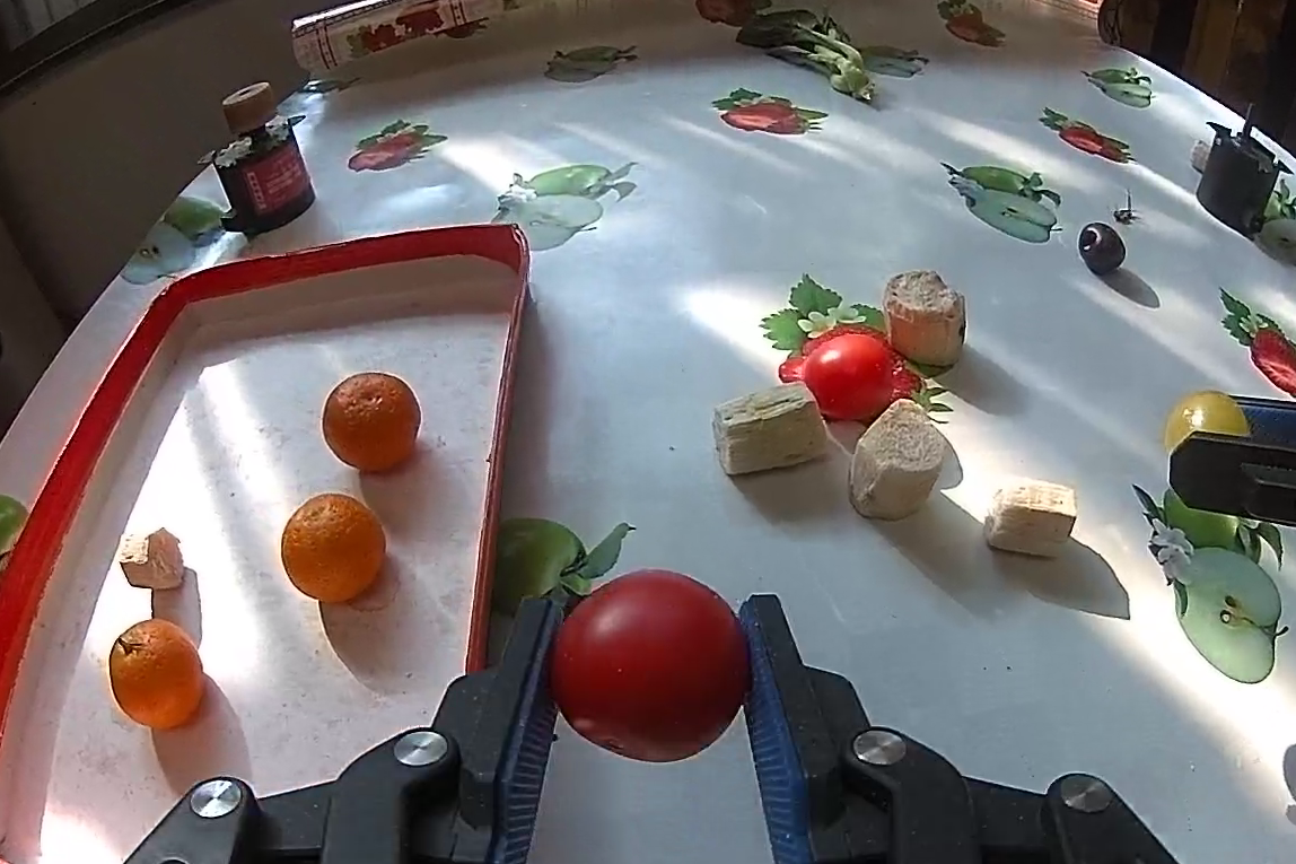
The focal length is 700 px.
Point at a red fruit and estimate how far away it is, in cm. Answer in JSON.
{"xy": [648, 665], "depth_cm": 9.9}
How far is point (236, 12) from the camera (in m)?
1.114
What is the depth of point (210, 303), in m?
0.318
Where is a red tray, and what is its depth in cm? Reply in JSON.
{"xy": [501, 418], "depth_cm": 22.5}
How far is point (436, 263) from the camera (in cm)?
31.6
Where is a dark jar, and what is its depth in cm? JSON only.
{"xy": [265, 176], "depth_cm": 37.1}
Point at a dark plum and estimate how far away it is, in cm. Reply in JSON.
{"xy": [1100, 246], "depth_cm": 30.4}
